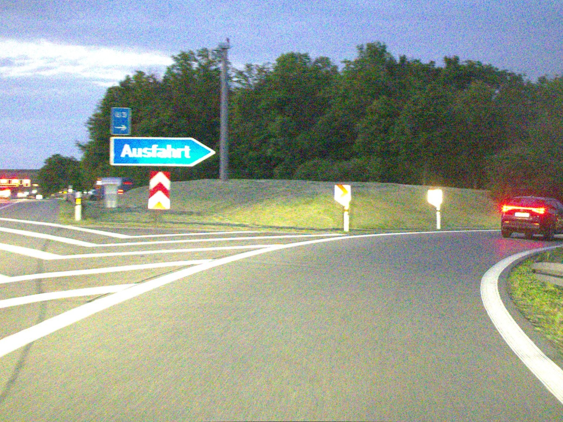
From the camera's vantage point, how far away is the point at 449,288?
19.3 meters

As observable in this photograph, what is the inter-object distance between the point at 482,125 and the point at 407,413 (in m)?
66.7

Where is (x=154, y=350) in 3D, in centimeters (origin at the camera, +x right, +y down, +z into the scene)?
(-112, 122, 1068)

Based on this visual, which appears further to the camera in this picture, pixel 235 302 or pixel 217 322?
pixel 235 302

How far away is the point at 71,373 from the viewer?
9317 mm

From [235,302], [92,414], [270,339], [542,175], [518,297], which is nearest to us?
[92,414]

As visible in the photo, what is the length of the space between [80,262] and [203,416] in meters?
13.0

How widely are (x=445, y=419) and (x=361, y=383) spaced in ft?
4.75

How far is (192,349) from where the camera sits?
35.5 ft

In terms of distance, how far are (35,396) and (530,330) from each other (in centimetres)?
704

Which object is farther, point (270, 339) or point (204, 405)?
point (270, 339)

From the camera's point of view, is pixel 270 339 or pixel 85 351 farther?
pixel 270 339

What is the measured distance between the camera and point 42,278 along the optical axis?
1733cm

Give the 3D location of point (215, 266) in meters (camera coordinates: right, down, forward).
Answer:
(-1.15, 0.96, 20.89)

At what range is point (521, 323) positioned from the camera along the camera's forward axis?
47.5ft

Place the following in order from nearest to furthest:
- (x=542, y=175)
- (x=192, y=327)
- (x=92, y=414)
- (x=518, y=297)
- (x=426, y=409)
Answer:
(x=92, y=414) < (x=426, y=409) < (x=192, y=327) < (x=518, y=297) < (x=542, y=175)

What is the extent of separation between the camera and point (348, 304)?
51.0 ft

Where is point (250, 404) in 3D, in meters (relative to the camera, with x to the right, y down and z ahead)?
(-0.22, 1.33, 8.36)

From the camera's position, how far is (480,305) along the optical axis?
1653cm

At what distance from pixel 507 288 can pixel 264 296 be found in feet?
17.9

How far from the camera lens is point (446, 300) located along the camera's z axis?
55.3ft

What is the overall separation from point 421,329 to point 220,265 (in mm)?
8421

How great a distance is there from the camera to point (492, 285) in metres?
20.6
